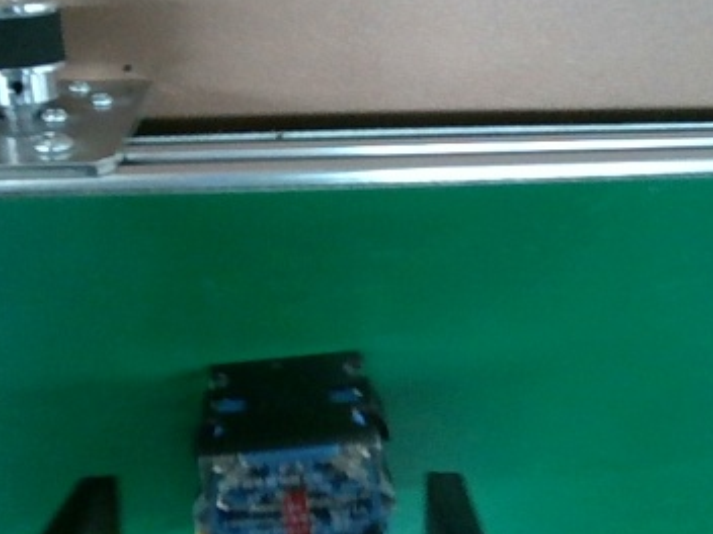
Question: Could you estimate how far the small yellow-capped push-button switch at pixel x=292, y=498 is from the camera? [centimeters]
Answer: 14.2

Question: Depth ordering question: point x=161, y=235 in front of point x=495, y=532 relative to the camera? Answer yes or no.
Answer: yes

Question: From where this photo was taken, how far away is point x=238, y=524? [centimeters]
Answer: 14.0

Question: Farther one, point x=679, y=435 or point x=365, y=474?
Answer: point x=679, y=435

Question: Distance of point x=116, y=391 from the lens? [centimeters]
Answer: 15.9

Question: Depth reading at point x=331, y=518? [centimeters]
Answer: 14.2

